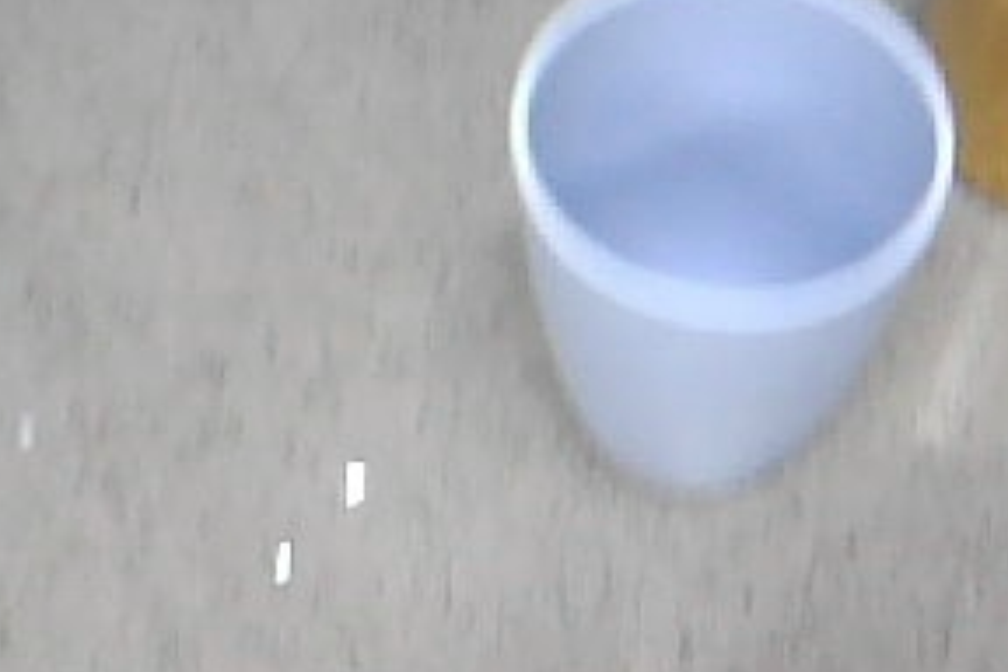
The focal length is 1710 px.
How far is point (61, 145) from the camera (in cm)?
41.5
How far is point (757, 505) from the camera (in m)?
0.391
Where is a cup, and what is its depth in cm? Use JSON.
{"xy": [733, 124], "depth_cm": 35.2}
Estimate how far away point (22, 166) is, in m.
0.412
